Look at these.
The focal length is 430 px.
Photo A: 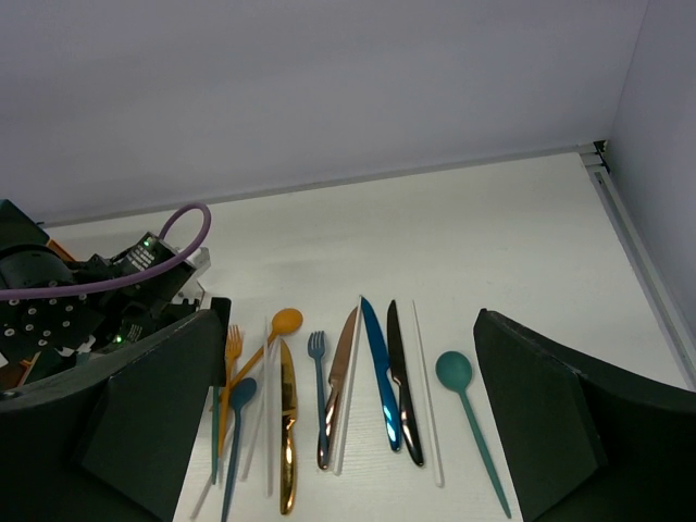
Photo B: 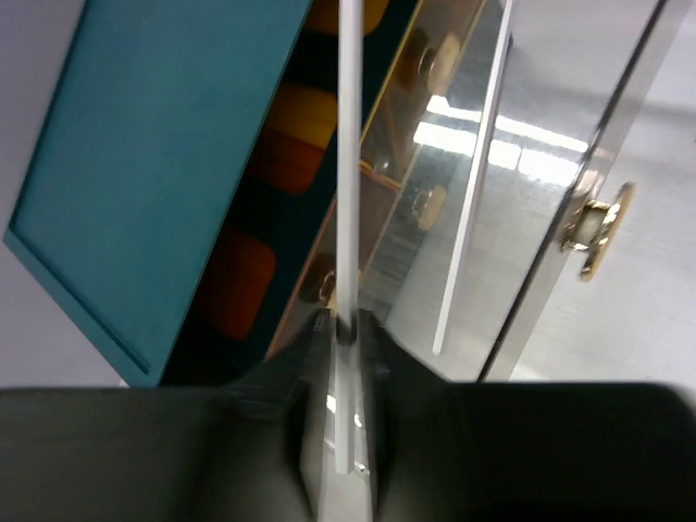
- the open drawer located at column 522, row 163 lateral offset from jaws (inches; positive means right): 5.9
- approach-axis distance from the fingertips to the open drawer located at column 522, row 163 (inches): 8.5
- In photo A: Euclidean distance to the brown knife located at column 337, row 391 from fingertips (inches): 16.0
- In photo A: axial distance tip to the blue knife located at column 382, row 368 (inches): 6.5
